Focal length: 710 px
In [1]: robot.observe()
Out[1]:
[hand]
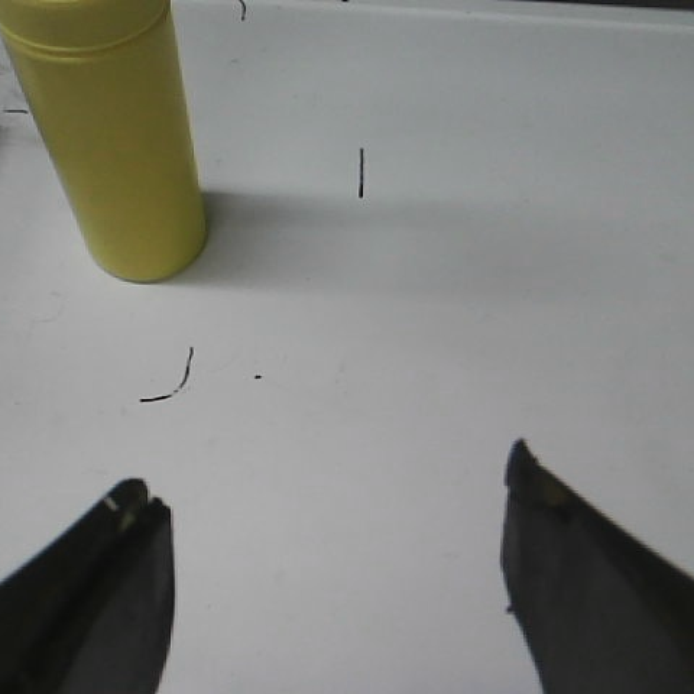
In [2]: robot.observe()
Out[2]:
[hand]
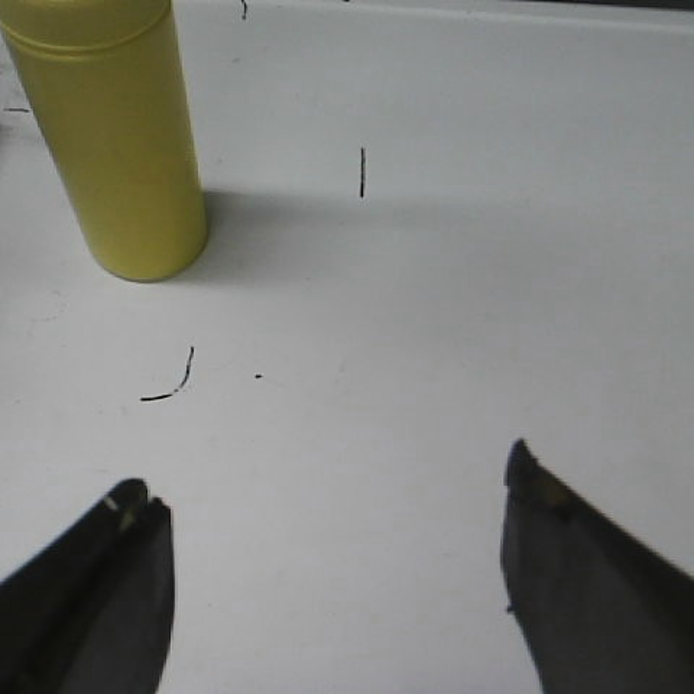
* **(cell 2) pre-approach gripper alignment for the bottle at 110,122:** left by 3 in / up by 2 in
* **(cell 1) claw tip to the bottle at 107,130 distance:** 8 in
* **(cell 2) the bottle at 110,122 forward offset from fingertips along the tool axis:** 7 in
